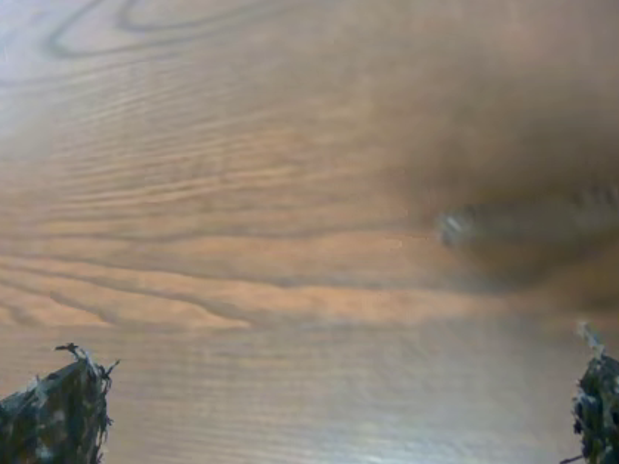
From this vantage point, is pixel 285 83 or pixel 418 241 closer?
pixel 418 241

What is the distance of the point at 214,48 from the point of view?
327 millimetres

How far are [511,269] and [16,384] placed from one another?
0.318 metres

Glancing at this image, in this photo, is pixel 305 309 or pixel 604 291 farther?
pixel 305 309

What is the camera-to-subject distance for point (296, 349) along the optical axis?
0.235m

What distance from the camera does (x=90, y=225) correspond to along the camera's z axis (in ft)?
1.100

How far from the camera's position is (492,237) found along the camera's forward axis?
8.09 inches

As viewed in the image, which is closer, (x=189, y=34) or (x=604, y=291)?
(x=604, y=291)

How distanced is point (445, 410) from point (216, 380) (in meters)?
0.119

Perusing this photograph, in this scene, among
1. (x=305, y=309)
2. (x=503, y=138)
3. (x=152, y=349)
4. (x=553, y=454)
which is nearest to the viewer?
(x=553, y=454)

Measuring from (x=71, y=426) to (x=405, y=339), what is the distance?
0.499 feet

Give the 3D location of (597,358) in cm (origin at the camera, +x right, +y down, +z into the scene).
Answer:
(10.8, 4.7, 17.3)

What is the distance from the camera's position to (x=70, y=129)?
381mm

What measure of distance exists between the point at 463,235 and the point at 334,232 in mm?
64

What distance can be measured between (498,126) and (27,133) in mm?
377

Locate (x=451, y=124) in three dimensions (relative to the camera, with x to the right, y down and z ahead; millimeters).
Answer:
(69, -52, 229)

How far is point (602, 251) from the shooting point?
184mm

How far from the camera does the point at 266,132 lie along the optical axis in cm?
28.4

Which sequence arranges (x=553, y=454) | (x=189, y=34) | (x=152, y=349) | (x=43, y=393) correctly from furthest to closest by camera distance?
(x=189, y=34) → (x=152, y=349) → (x=553, y=454) → (x=43, y=393)

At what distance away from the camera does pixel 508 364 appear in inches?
7.43

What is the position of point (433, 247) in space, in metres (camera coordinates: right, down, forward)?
(0.057, 0.007, 0.217)

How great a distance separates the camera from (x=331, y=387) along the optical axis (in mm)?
221

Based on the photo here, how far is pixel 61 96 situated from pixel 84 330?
0.205m
